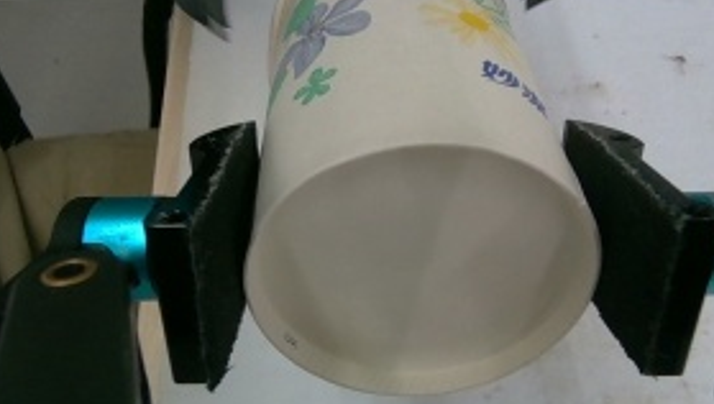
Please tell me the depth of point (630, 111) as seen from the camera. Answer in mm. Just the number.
269
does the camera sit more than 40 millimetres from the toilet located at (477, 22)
not visible
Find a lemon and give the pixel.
lemon not visible
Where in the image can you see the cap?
not in view
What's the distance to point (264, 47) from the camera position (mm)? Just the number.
308
